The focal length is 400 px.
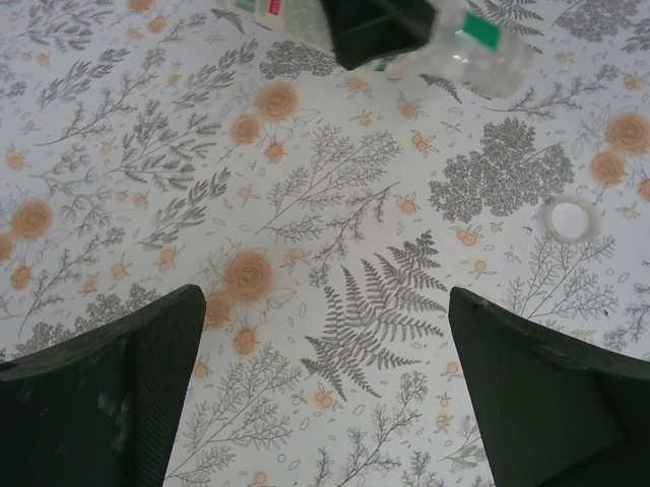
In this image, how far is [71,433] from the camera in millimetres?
74

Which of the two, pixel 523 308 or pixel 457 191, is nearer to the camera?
pixel 523 308

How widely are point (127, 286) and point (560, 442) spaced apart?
0.356 m

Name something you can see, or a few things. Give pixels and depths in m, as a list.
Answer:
- white bottle cap (569,217): 0.344 m

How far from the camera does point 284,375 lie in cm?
33.1

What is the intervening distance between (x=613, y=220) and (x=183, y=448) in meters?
0.413

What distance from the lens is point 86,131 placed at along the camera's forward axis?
396 millimetres

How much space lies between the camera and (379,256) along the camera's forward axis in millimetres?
348

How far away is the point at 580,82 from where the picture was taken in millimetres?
371

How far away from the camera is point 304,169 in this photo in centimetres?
37.0

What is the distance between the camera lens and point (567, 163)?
355 millimetres

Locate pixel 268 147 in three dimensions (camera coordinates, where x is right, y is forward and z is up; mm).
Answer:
(-50, 378, 92)

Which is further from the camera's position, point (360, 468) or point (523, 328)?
point (360, 468)

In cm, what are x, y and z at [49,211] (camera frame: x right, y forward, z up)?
(-26.2, 37.9, 3.2)

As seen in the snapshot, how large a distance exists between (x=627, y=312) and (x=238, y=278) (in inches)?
12.89

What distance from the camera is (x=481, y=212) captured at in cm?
35.0

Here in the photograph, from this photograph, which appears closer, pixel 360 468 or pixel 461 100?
pixel 360 468

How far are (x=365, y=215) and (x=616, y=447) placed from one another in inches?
11.68
